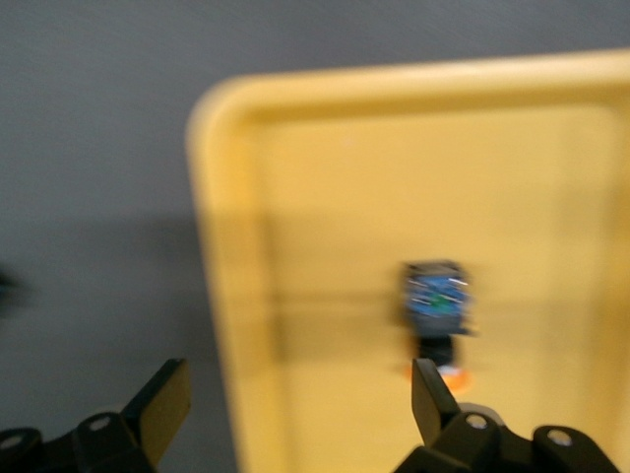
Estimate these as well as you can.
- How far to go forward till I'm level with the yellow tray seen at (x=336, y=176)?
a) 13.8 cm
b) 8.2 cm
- b)
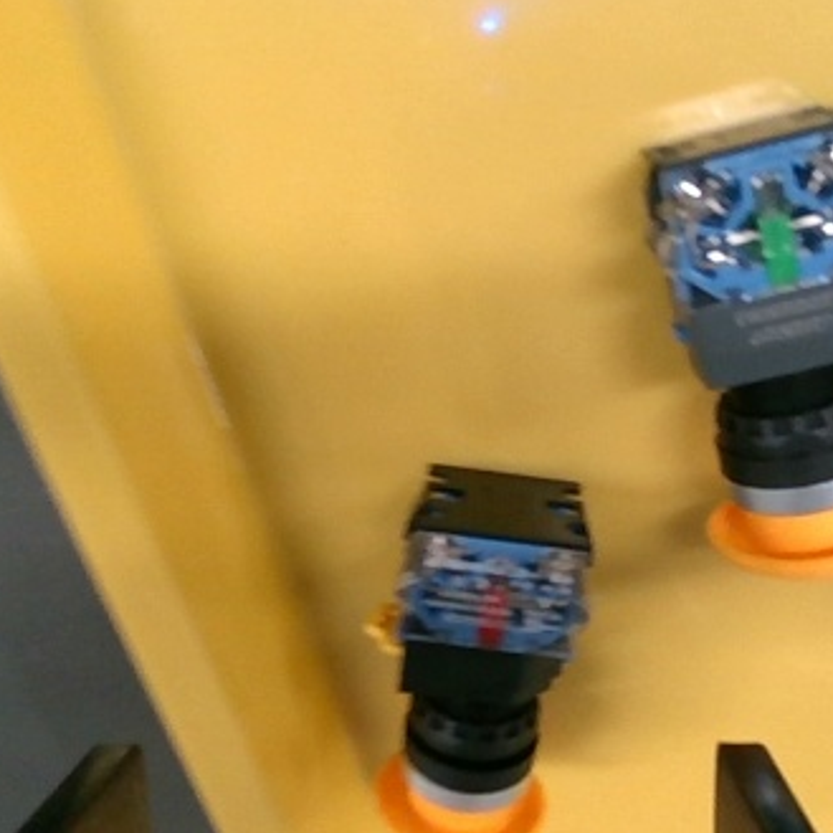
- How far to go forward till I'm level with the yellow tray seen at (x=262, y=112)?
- 2.8 cm
